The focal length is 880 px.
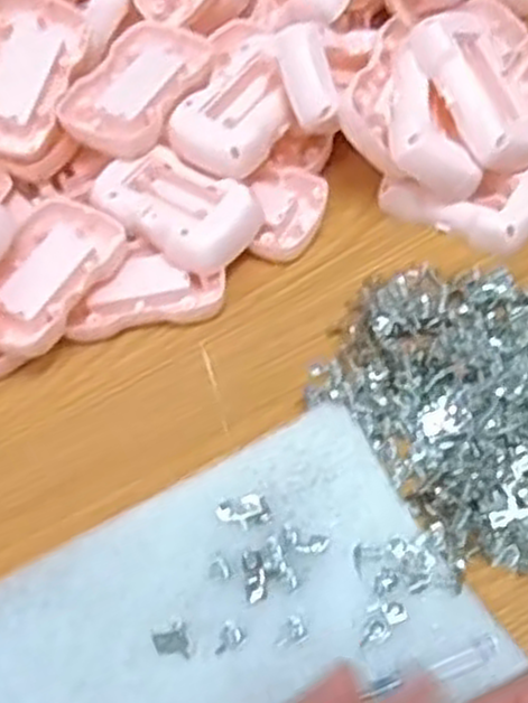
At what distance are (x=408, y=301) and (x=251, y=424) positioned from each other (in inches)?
4.09

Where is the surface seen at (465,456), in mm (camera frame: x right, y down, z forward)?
(89, 46, 381)

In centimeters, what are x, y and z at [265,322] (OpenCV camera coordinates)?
(0.1, -1.3, 45.9)

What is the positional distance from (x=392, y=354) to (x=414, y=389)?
0.027m

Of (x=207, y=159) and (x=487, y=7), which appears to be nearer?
(x=207, y=159)

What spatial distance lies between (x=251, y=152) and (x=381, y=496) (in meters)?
0.200

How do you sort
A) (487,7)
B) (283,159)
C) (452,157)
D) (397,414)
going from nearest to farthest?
(397,414) → (452,157) → (283,159) → (487,7)

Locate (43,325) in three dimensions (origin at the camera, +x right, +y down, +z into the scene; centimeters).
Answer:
(-10.7, -1.1, 44.2)

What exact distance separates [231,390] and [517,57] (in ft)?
0.823

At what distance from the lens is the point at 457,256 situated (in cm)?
47.0

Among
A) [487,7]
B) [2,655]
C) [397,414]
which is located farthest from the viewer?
[487,7]

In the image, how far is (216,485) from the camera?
0.394 meters

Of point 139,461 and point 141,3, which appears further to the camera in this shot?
point 141,3

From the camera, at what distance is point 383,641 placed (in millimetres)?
343

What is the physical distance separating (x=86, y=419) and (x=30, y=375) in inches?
1.60

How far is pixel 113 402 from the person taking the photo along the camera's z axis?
0.442m

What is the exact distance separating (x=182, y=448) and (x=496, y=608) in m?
0.165

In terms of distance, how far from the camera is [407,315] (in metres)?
0.442

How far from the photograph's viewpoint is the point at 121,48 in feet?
1.736

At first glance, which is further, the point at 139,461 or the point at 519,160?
the point at 519,160

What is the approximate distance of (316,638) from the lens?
1.137 ft

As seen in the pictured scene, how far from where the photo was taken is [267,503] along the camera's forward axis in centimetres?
38.6

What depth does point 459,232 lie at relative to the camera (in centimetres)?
48.0
